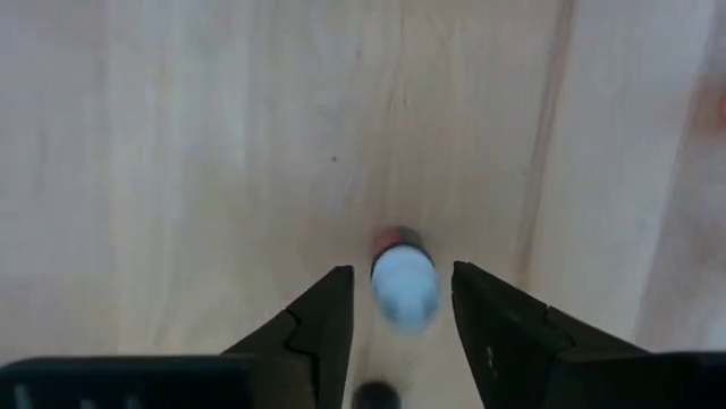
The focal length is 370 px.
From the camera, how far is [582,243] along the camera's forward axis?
0.124 meters

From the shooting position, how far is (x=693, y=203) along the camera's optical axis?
0.122 meters

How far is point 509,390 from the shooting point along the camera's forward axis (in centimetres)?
7.3

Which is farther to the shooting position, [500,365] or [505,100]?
[505,100]

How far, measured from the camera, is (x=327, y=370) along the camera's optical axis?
0.068m

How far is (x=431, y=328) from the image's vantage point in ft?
0.429

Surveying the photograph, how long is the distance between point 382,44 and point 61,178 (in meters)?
0.116

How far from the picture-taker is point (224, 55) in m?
0.115

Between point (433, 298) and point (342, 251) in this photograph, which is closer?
point (433, 298)

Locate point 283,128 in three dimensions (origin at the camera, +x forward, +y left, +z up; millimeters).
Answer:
(119, 27, 26)

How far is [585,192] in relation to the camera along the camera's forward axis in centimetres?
12.1

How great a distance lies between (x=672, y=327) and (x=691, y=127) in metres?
0.070

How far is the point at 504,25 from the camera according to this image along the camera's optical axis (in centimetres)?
11.2

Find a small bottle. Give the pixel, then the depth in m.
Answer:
(403, 285), 0.097 m

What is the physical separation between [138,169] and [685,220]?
0.607 ft

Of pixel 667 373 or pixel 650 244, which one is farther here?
pixel 650 244

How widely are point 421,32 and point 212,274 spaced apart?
106 millimetres

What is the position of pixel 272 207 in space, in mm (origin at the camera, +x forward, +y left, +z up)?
(124, 31, 0)
